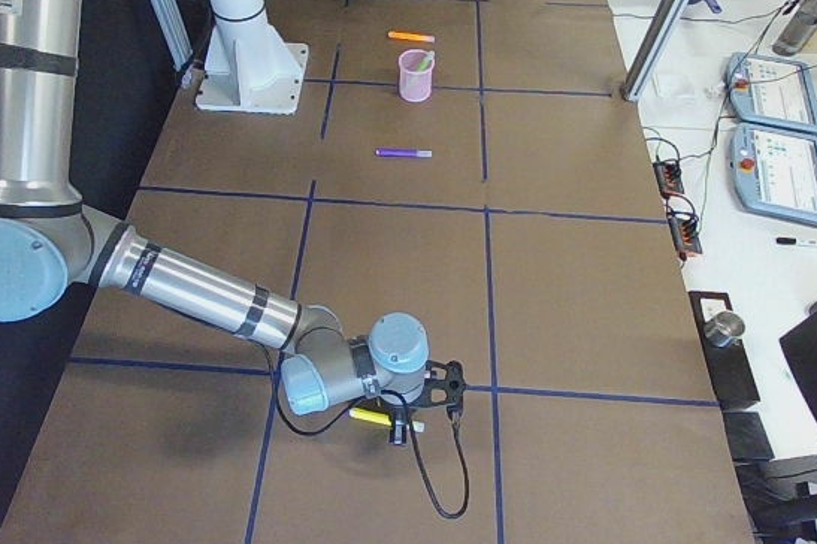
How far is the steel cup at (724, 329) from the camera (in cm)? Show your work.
Opposite edges: (704, 329), (744, 329)
Actual span ≈ 7.9 cm
Span in the image = 744 - 704 = 40 px
Focal length ≈ 550 px
Distance = focal length · actual span / span in the image = 550 · 7.9 / 40 = 108.6 cm
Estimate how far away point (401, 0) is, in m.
1.695
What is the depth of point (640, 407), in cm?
98.7
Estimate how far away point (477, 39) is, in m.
1.583
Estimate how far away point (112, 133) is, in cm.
132.2
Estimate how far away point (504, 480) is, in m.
0.919
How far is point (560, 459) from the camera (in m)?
0.936
